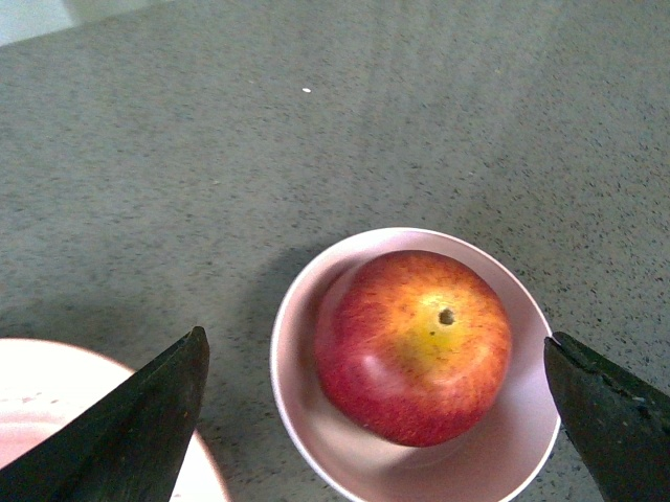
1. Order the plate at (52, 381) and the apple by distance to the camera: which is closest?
the apple
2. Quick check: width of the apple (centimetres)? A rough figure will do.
roughly 8 cm
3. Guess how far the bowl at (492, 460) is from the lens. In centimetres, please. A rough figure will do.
roughly 16 cm
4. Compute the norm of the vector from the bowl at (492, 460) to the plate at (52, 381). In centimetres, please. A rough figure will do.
roughly 19 cm
